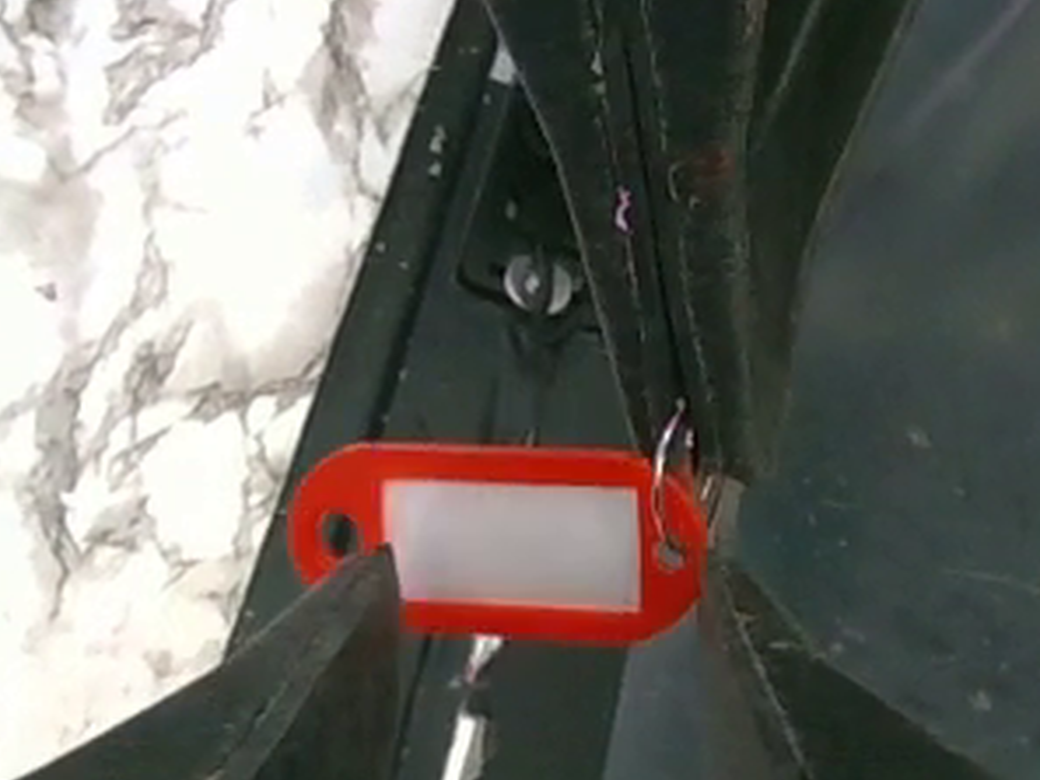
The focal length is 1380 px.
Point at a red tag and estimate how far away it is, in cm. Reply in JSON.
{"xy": [530, 543], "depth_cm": 15.4}
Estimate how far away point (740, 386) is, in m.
0.144
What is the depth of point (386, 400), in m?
0.566
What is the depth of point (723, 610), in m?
0.128
